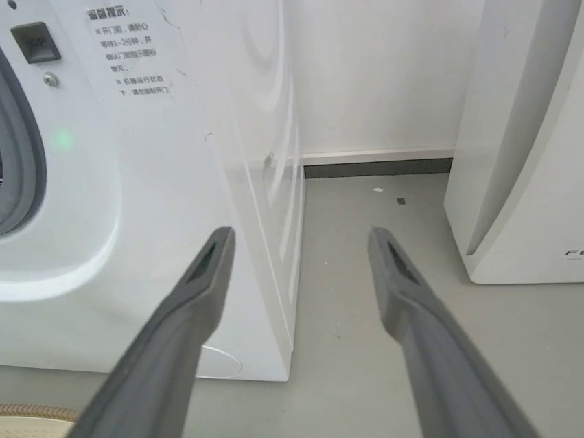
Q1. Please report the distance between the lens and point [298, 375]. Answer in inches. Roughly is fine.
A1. approx. 20 in

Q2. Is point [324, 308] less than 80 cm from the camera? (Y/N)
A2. Y

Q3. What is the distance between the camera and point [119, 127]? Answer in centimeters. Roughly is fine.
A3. approx. 21 cm

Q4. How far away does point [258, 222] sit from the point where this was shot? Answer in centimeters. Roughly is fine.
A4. approx. 33 cm

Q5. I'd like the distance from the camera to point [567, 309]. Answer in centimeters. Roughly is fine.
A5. approx. 53 cm

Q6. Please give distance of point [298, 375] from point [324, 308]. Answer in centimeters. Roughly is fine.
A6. approx. 12 cm

